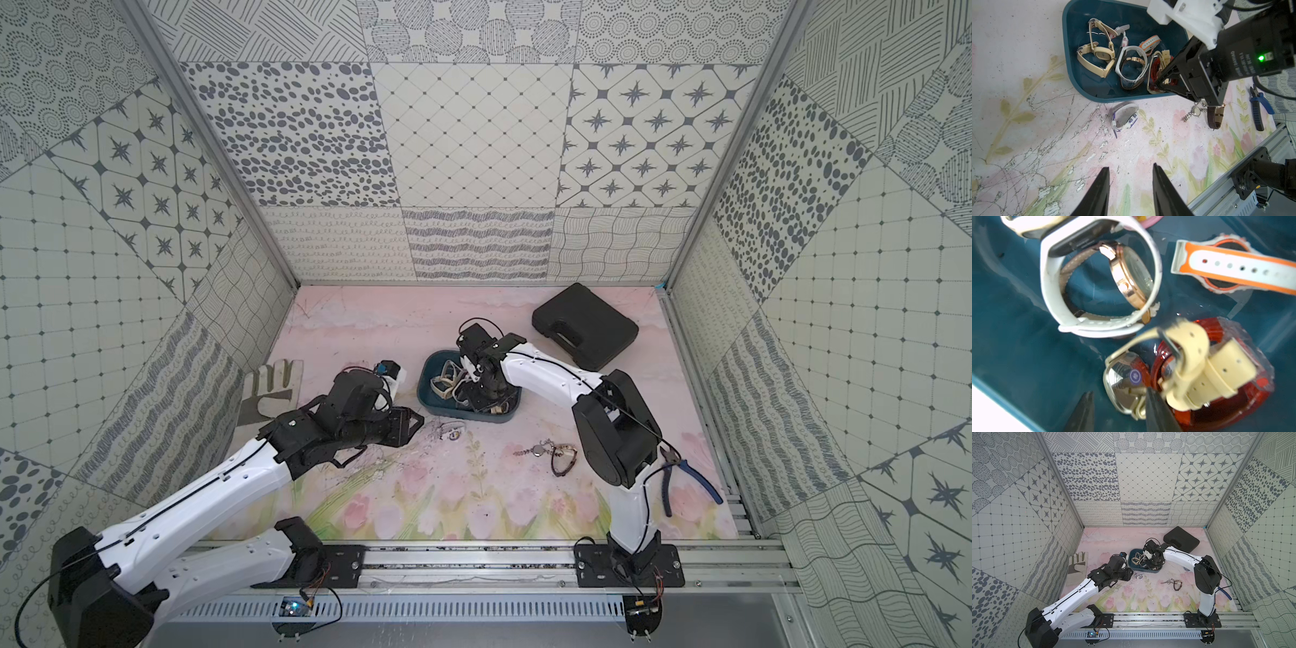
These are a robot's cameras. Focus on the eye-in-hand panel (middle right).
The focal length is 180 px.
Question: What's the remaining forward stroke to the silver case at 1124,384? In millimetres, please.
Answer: about 24 mm

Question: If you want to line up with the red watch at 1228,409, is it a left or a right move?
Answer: right

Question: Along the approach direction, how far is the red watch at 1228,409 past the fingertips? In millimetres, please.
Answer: about 17 mm

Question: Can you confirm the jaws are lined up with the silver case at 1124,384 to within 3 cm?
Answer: yes

